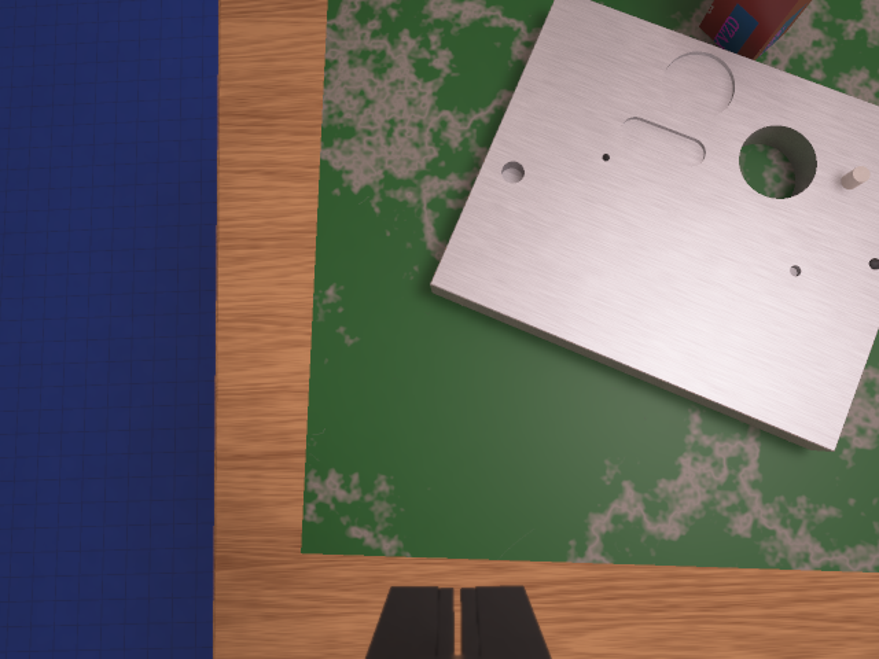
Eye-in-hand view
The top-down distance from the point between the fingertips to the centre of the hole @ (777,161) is 229 millimeters.
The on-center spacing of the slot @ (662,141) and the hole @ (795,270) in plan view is 93 millimeters.
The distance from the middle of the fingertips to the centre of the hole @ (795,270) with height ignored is 197 millimeters.
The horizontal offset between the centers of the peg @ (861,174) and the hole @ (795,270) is 54 millimeters.
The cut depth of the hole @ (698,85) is 3 millimeters.
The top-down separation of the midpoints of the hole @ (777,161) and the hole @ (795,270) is 57 millimeters.
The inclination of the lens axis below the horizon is 82°.
